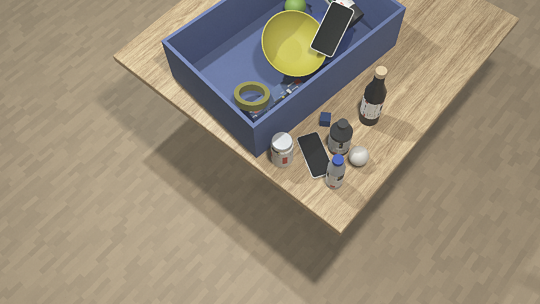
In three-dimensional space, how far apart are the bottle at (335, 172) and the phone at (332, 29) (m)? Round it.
0.4 m
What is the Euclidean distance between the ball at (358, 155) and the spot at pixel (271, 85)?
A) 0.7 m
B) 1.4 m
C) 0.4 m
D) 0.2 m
C) 0.4 m
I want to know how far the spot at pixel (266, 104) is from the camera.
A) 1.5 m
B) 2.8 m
A) 1.5 m
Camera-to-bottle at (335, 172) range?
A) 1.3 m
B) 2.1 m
A) 1.3 m
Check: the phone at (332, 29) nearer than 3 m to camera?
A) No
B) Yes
B) Yes
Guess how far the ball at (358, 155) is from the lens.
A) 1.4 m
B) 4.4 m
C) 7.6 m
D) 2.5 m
A) 1.4 m
